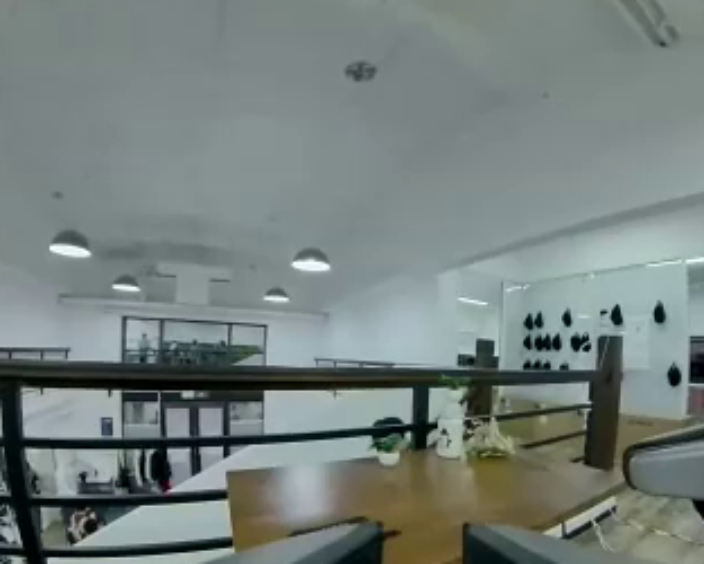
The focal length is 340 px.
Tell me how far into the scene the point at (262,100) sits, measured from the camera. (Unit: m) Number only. 3.275
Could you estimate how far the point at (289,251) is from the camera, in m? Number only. 6.262
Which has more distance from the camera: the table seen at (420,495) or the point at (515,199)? point at (515,199)
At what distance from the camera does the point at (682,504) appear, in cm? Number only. 142.6
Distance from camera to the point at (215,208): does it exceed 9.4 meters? No.
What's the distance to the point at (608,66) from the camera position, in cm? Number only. 215.8
